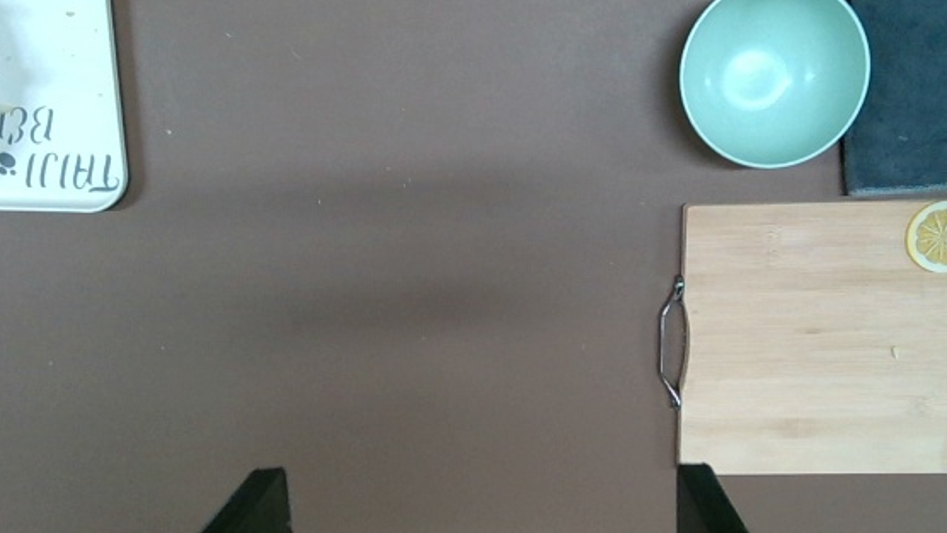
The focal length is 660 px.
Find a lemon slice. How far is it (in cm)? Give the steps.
Pixel: (946, 235)
Opposite edges: (944, 201), (944, 271)
Span in the image = 271 - 201 = 70 px
Real span: about 5.7 cm
Distance = focal length * real span / span in the image = 660 * 5.7 / 70 = 53.7 cm
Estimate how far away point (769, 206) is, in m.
0.522
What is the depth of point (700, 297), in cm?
53.5
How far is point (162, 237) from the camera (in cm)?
55.3
